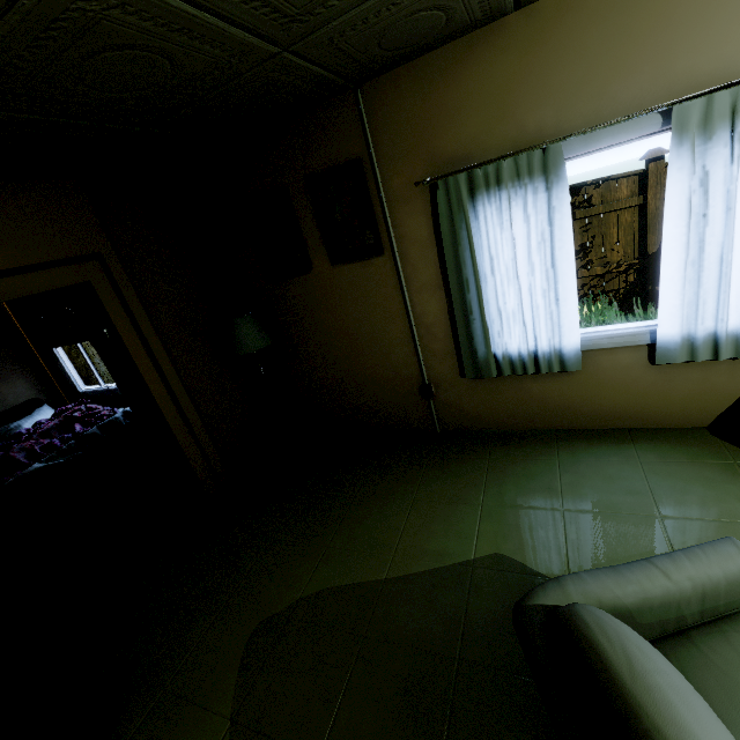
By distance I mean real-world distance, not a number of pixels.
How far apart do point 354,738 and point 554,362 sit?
8.21 ft

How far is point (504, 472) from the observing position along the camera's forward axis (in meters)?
2.80

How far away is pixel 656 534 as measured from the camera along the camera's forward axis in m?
2.05

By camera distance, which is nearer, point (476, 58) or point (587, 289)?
point (476, 58)

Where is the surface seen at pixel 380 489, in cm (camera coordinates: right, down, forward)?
(9, 97, 299)

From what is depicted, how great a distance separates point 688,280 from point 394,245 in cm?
192

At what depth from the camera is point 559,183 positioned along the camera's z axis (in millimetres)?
2303

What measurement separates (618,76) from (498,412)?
2.32 metres

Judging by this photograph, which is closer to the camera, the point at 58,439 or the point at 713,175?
the point at 713,175

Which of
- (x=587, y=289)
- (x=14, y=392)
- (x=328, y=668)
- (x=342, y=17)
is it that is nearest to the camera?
(x=342, y=17)

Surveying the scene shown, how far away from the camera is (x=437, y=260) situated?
9.30 feet

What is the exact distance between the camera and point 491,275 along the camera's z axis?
2.68 m

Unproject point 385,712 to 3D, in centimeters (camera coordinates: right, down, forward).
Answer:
(7, 152, 164)

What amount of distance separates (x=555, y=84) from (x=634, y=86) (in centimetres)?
40

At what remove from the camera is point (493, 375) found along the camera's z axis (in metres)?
3.01

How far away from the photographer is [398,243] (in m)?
2.88

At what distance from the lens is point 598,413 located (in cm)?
291

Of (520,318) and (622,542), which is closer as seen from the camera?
(622,542)

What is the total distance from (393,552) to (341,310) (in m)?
2.00

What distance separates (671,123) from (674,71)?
240mm

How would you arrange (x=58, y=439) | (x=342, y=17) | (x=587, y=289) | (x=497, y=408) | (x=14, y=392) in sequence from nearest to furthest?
(x=342, y=17), (x=497, y=408), (x=58, y=439), (x=14, y=392), (x=587, y=289)

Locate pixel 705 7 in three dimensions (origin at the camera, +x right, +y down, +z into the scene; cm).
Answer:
(166, -179, 183)

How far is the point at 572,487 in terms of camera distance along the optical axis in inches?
98.3
